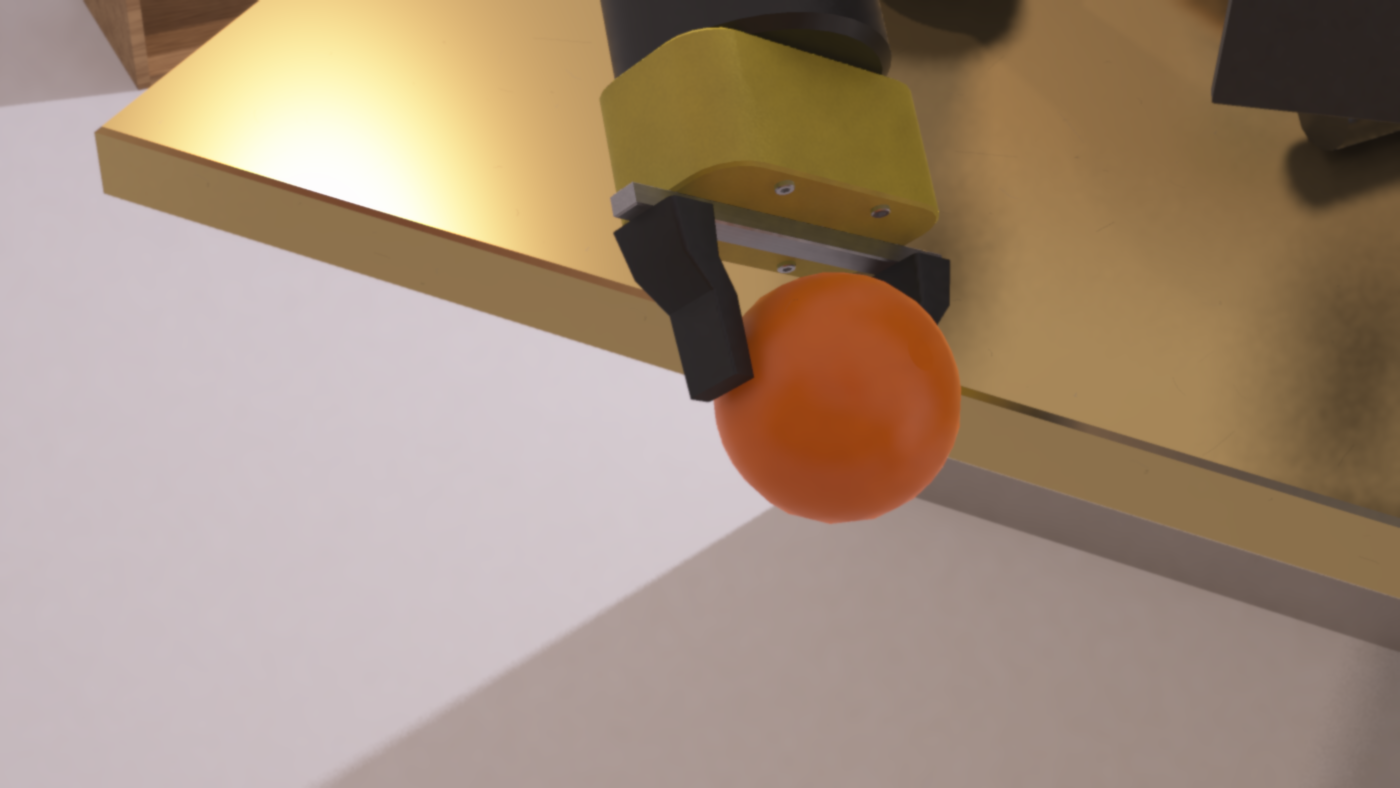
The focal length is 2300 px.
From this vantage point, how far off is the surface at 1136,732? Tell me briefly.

Roughly 1.77 m from the viewpoint.

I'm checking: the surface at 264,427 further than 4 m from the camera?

No.

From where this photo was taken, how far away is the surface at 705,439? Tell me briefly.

About 2.03 m.

